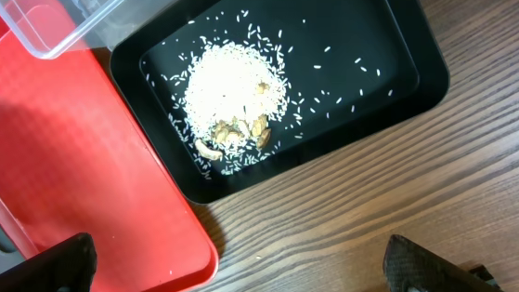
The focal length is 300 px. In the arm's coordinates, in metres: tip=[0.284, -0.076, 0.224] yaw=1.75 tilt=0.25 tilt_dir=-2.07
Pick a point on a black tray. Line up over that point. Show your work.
Black tray: pixel (358, 7)
Where the gripper would land: (285, 113)
Offset right in the image ≈ 0.062 m
Offset up in the image ≈ 0.101 m
Image right, in the arm's axes = (cos(yaw), sin(yaw)) = (cos(1.75), sin(1.75)) = (-0.178, 0.984)
Image up, in the arm's axes = (-sin(yaw), cos(yaw)) = (-0.984, -0.178)
Move = offset right · image right + offset up · image up = 0.062 · (-0.178, 0.984) + 0.101 · (-0.984, -0.178) = (-0.110, 0.043) m
Target = tip + move = (0.284, -0.076) + (-0.110, 0.043) = (0.174, -0.033) m
Length of the move = √((-0.110)² + 0.043²) = 0.118 m
Already lined up (within 0.02 m)? 0.118 ≥ 0.02, so no
